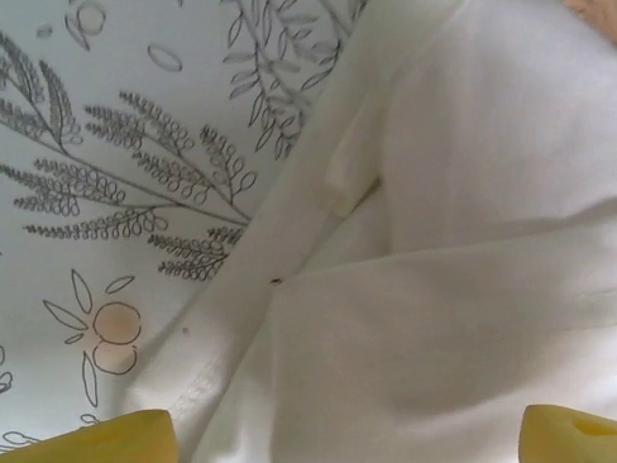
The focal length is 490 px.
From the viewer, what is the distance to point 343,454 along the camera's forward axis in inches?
3.69

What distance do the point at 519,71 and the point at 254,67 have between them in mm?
58

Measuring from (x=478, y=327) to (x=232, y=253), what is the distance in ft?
0.192

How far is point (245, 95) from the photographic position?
11.6 cm

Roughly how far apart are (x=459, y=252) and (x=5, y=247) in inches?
3.81

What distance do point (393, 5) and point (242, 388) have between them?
0.309 ft

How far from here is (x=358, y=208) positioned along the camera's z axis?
122 millimetres

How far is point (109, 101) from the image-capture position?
0.364 feet

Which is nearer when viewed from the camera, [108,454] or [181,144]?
[108,454]

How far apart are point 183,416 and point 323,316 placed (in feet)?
0.161

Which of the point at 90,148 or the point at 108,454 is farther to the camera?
the point at 90,148

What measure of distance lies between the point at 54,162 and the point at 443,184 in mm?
83

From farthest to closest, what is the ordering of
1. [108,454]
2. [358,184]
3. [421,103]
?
[358,184]
[421,103]
[108,454]

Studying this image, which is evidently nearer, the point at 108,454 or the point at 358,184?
the point at 108,454

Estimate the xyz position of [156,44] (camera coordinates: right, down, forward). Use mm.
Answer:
(-33, -41, 111)

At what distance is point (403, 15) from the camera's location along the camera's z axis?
0.101 m

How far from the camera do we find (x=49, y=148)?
11.0cm

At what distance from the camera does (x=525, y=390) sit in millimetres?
98

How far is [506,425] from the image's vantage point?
10.0 centimetres

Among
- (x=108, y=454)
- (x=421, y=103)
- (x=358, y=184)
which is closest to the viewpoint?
(x=108, y=454)

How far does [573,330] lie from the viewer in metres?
0.095

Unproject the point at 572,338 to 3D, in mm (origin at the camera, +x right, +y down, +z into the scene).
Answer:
(54, 22, 96)

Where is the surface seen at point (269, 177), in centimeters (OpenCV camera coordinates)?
(-0.9, -1.3, 11.9)
